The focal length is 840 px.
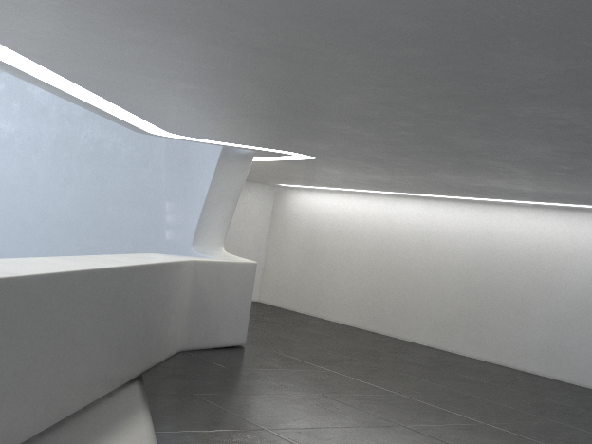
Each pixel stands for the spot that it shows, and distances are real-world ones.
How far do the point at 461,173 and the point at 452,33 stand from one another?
945 cm

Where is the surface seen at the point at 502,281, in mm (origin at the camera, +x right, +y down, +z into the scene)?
(4940, 1426, 20473)

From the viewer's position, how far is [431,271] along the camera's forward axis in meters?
22.2

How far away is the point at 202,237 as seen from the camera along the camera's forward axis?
18647mm

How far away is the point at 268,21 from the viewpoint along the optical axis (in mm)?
5964

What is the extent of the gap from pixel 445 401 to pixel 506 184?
4390 millimetres

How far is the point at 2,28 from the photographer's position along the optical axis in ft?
23.4

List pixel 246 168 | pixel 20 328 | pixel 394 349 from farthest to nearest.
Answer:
pixel 394 349
pixel 246 168
pixel 20 328

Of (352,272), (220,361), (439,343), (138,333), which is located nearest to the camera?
(138,333)

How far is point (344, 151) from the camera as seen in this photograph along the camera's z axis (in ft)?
46.7

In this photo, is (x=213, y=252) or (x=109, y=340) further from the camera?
(x=213, y=252)

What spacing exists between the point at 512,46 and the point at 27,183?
18.8 m

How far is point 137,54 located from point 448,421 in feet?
24.5

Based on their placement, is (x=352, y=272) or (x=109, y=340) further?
(x=352, y=272)

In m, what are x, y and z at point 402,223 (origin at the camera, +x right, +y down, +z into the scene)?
(2.90, 0.04, 23.15)

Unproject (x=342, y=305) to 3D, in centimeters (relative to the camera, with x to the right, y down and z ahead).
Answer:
(136, 242, 2455)

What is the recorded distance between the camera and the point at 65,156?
22118 millimetres

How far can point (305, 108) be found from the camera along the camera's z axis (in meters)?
9.78

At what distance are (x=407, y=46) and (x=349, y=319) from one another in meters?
18.5

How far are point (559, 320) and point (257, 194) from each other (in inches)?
441

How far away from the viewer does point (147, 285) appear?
12.1 metres

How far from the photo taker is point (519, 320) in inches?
786

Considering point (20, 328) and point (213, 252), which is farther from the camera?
point (213, 252)
